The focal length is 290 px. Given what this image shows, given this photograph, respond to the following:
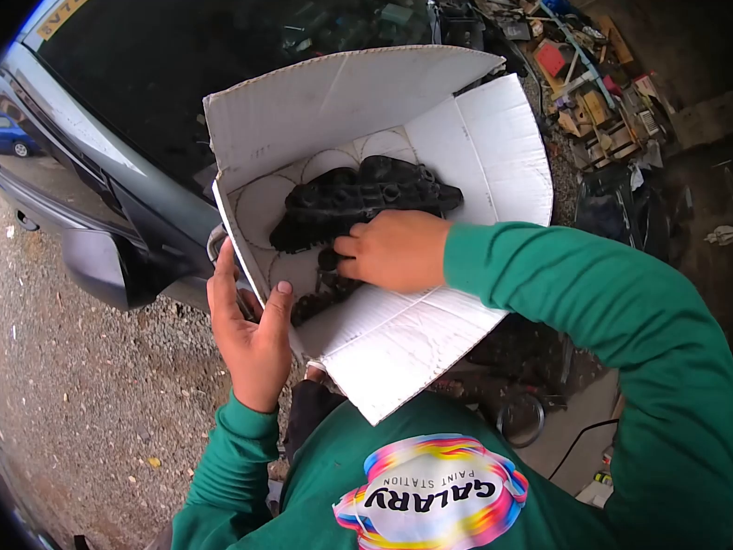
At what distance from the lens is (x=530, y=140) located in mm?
275

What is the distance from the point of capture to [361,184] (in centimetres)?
39.5

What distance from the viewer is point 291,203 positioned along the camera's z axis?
339 mm

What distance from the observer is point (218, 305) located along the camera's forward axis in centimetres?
25.2

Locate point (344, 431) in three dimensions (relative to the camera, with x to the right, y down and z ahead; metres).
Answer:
(-0.031, 0.199, 0.327)

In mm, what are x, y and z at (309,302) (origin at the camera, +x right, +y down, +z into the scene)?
(-83, 39, 408)

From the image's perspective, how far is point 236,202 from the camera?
1.156ft

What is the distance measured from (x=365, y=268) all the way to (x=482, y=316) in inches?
5.41

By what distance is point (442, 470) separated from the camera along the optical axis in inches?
9.25

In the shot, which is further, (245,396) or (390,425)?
(390,425)

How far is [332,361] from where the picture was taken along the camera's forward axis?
0.921 ft

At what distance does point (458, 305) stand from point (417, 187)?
19.6 cm

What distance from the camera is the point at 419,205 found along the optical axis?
400mm

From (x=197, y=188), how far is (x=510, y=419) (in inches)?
78.23

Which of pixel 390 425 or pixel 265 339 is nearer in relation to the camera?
pixel 265 339

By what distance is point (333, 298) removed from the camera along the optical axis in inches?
16.50

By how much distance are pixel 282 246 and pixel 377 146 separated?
8.79 inches

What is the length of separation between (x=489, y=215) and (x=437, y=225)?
15.2 cm

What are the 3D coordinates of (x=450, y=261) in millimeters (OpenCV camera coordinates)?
(80, -13, 266)

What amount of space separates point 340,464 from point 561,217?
2.339 m
